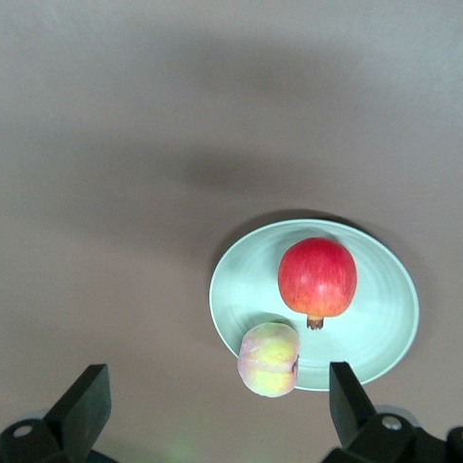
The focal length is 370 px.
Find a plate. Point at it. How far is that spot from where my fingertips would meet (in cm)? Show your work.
Where the fingertips would meet: at (219, 368), depth ~ 16.4 cm
Plate: at (371, 335), depth ~ 41.9 cm
Forward = object depth - fingertip depth = 41.9 - 16.4 = 25.5 cm
Right of the fingertips ~ 15.4 cm
Down from the fingertips ~ 5.5 cm
Distance = sqrt(forward**2 + right**2 + down**2) = sqrt(25.5**2 + 15.4**2 + 5.5**2) = 30.3 cm
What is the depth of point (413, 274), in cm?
38.6
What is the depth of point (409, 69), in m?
0.312
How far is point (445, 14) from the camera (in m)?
0.292
